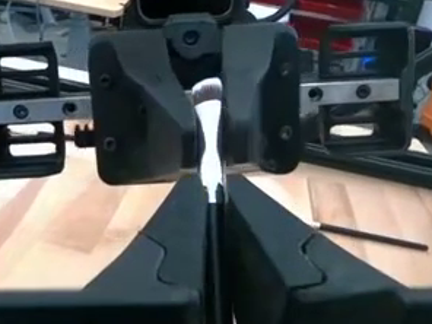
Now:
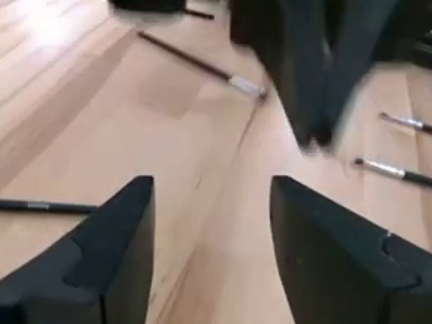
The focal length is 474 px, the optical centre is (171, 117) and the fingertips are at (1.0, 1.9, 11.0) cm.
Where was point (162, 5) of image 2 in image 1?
[41, 170]
